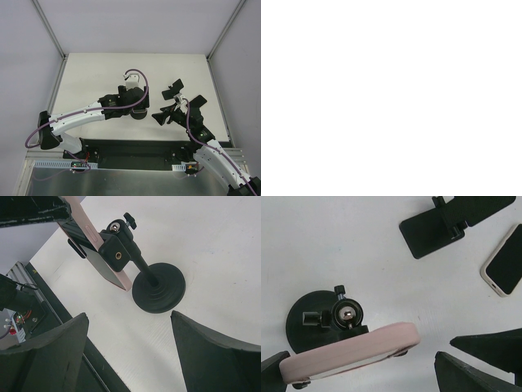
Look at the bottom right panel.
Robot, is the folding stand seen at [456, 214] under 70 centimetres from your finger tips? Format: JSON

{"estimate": true}

